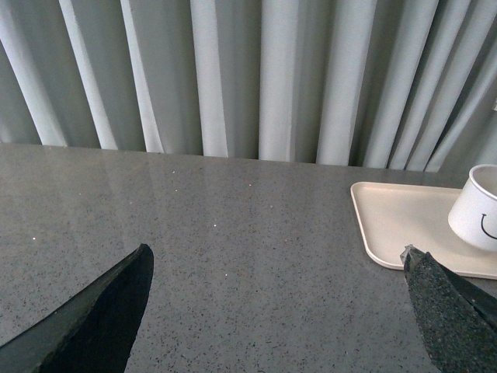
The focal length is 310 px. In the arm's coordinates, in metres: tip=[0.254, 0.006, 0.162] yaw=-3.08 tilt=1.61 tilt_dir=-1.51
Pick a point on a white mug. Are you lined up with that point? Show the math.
White mug: pixel (474, 213)
Where the gripper would land, going straight down: below the picture
Offset right in the picture ≈ 0.279 m
Offset up in the picture ≈ 0.246 m
Picture right, in the arm's axes = (cos(yaw), sin(yaw)) = (cos(-3.08), sin(-3.08)) = (-0.998, -0.062)
Picture up, in the arm's axes = (-sin(yaw), cos(yaw)) = (0.062, -0.998)
Move = offset right · picture right + offset up · picture up = 0.279 · (-0.998, -0.062) + 0.246 · (0.062, -0.998) = (-0.263, -0.263) m
New position = tip + move = (0.254, 0.006) + (-0.263, -0.263) = (-0.009, -0.257) m
Length of the move = √((-0.263)² + (-0.263)²) = 0.372 m
Lined up (within 0.02 m)? 0.372 ≥ 0.02, so no
